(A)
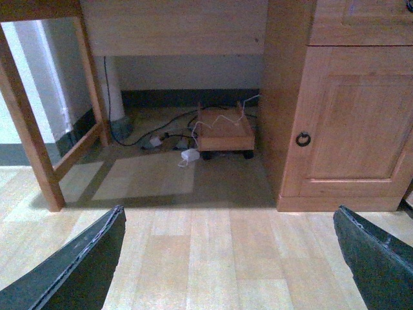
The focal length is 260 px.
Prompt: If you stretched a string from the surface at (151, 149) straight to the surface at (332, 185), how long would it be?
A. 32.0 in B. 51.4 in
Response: A. 32.0 in

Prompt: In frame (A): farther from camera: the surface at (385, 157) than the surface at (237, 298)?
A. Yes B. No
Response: A. Yes

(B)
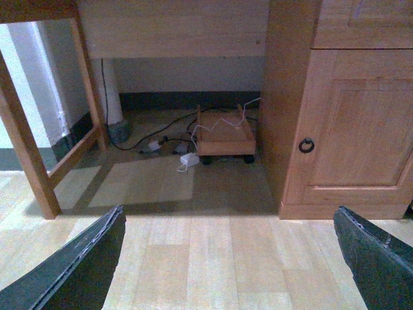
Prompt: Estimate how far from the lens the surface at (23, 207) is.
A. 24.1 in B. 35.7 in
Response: B. 35.7 in

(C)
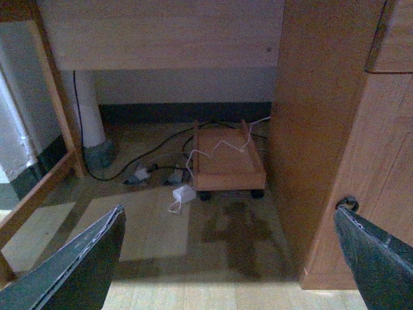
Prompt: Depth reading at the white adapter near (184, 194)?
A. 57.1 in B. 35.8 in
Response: B. 35.8 in

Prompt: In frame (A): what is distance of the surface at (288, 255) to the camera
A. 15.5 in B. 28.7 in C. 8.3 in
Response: B. 28.7 in

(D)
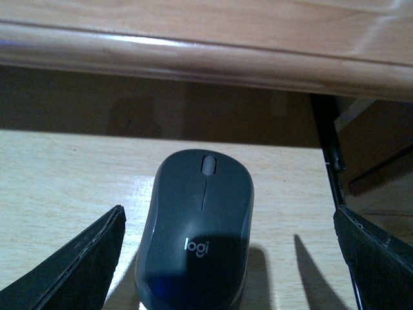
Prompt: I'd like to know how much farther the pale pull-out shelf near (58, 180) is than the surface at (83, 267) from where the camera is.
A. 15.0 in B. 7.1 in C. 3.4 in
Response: C. 3.4 in

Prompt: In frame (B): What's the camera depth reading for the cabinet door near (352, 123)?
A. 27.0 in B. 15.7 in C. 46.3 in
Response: A. 27.0 in

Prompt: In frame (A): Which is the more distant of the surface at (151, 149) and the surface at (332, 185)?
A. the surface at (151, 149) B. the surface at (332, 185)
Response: A. the surface at (151, 149)

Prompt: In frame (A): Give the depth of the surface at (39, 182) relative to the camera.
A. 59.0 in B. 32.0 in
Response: B. 32.0 in

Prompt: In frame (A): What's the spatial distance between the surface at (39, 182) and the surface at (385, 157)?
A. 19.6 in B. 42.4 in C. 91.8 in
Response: B. 42.4 in

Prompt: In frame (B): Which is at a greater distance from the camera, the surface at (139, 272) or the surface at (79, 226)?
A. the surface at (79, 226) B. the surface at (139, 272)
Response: A. the surface at (79, 226)

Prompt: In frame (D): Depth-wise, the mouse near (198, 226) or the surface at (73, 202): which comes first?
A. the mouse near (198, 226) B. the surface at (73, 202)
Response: A. the mouse near (198, 226)

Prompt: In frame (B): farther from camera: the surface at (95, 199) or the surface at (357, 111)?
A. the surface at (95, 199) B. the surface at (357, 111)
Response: A. the surface at (95, 199)

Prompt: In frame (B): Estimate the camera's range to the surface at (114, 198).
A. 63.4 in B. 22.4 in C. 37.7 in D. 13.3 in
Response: C. 37.7 in

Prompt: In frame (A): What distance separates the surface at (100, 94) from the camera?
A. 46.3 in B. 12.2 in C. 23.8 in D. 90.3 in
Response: A. 46.3 in

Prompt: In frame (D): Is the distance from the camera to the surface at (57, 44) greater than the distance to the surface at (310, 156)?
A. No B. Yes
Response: A. No

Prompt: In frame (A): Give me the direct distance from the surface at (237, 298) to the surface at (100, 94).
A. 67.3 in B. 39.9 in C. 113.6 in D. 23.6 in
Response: B. 39.9 in

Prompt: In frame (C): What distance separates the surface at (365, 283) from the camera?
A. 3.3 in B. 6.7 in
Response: A. 3.3 in

